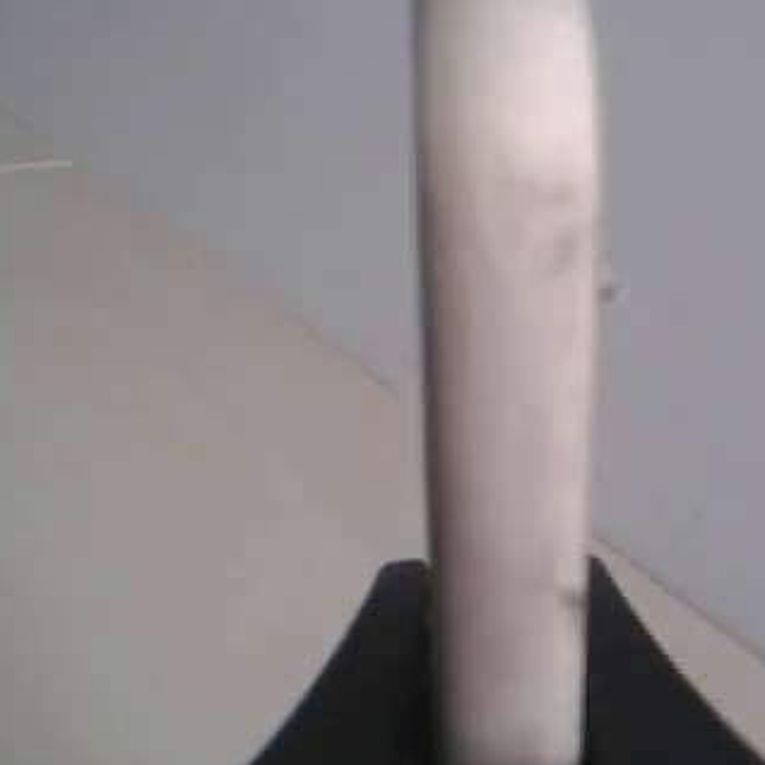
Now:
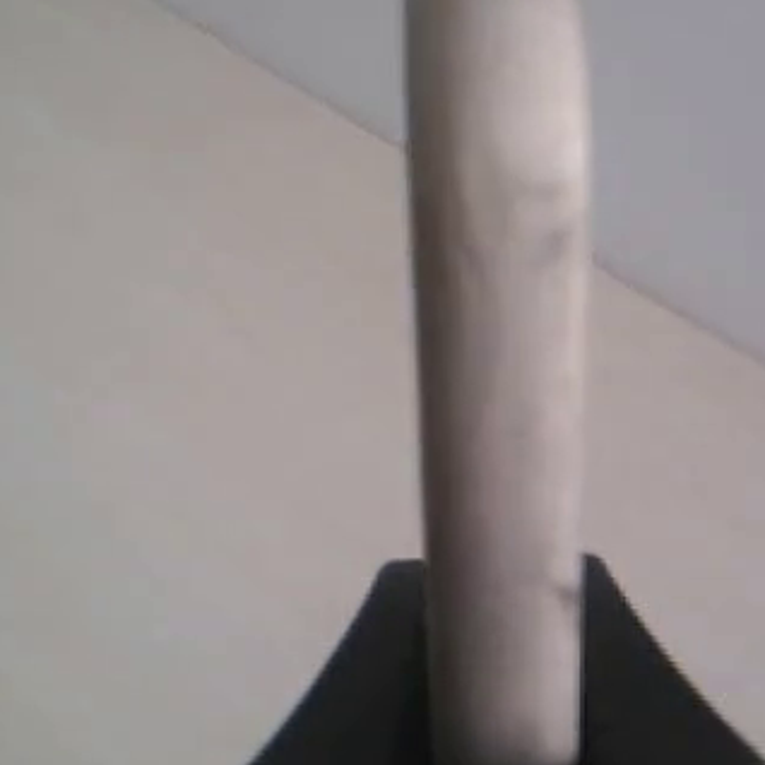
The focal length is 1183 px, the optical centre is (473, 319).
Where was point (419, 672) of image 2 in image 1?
on the gripper
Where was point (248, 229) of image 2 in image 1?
hidden
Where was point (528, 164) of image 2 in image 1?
moved
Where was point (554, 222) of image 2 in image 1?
moved
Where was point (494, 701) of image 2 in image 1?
moved
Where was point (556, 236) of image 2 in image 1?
moved
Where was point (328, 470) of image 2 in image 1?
out of view
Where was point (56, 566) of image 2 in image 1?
out of view
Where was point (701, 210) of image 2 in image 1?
out of view
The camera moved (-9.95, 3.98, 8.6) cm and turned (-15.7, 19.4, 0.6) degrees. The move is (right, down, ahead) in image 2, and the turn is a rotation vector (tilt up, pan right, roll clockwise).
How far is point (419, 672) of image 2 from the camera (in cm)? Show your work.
Match in image 1: it moves with the camera, so can't triangulate
Depth: about 9.5 cm
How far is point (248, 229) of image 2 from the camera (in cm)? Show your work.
Match in image 1: hidden, so can't triangulate
Depth: about 41.0 cm
